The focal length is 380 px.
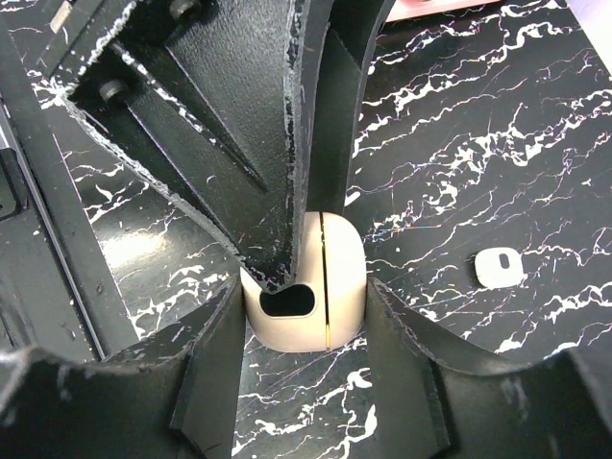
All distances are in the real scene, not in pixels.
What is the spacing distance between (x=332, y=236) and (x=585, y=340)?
1.541ft

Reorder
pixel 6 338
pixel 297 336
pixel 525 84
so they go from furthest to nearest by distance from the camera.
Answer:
1. pixel 525 84
2. pixel 6 338
3. pixel 297 336

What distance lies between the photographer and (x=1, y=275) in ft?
1.200

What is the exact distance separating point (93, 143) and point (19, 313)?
0.610ft

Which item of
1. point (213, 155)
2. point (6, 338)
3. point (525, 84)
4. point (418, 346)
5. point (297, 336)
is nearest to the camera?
point (418, 346)

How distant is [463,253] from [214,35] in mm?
415

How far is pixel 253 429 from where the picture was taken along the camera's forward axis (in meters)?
0.372

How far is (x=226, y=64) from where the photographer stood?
3.60 inches

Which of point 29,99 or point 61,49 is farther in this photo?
point 29,99

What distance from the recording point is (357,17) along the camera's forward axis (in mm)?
130

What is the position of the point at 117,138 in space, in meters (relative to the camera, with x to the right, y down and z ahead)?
(-0.050, -0.024, 0.099)

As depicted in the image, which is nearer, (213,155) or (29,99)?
(213,155)

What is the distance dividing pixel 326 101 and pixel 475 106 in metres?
0.415

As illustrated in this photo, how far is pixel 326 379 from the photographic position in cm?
39.1

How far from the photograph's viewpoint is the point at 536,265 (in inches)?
17.77

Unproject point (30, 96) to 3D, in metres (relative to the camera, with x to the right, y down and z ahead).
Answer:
(-0.299, -0.144, 0.409)

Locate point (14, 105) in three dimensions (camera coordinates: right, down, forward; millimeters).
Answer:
(-314, -134, 406)

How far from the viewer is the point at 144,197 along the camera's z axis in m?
0.403

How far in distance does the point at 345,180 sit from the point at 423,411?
0.104 meters

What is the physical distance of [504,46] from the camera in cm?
51.0

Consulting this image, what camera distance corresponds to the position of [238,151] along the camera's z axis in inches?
3.93

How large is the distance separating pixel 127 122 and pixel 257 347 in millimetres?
324

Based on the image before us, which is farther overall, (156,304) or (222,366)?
(156,304)
